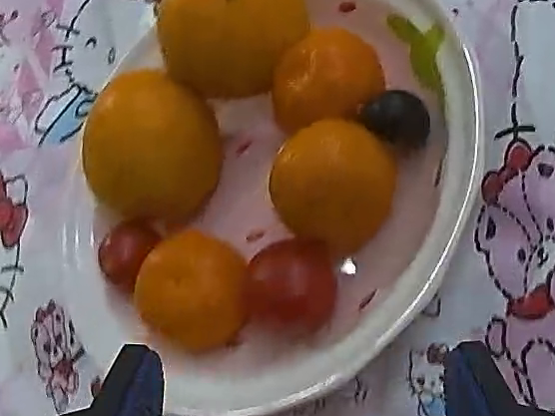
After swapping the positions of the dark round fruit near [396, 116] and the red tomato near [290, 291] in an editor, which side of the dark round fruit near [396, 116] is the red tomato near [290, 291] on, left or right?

right

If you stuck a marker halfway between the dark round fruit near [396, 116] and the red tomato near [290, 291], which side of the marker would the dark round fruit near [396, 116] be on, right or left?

right

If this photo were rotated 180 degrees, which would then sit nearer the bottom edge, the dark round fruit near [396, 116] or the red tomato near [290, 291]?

the dark round fruit

